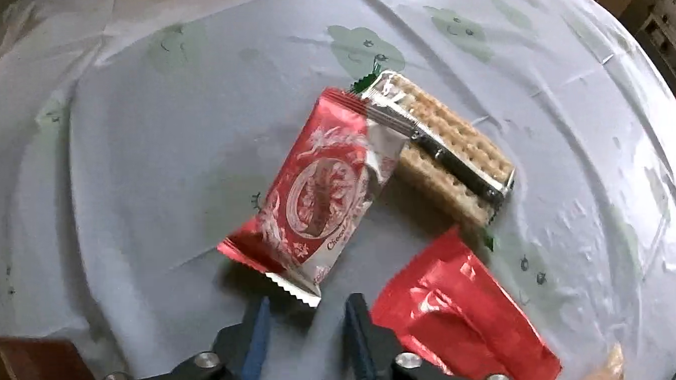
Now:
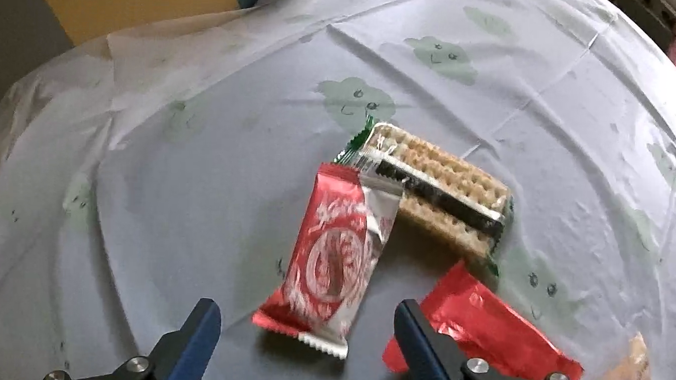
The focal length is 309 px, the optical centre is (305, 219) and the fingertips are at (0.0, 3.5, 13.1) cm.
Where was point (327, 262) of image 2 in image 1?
[313, 193]
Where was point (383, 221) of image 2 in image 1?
[384, 160]
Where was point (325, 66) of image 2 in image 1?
[337, 14]
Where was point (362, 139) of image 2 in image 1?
[367, 82]
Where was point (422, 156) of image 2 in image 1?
[429, 111]
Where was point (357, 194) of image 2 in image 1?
[360, 125]
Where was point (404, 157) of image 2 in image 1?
[410, 108]
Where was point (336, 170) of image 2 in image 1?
[340, 97]
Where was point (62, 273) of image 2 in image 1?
[21, 189]
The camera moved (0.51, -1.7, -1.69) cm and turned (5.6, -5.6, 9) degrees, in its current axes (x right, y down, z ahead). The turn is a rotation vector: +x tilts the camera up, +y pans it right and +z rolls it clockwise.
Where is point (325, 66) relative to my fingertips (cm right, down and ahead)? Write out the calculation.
In image 1: (337, 14)
Lens distortion: too large to triangulate
Depth ≈ 21.5 cm
Right of the camera ≈ 1.5 cm
Down from the camera ≈ -11.7 cm
Offset = (right, down, depth) − fingertips = (1.5, -11.7, 21.5) − (0.0, 3.5, 13.1) = (1.5, -15.2, 8.4) cm
Would the fingertips close on that exact spot? no
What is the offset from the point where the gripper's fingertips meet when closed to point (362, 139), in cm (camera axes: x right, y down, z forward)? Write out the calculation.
In image 1: (367, 82)
Lens distortion: too large to triangulate
Depth ≈ 17.0 cm
Right of the camera ≈ 3.2 cm
Down from the camera ≈ -4.6 cm
Offset = (right, down, depth) − fingertips = (3.2, -4.6, 17.0) − (0.0, 3.5, 13.1) = (3.2, -8.1, 3.9) cm
Would the fingertips close on that exact spot? no
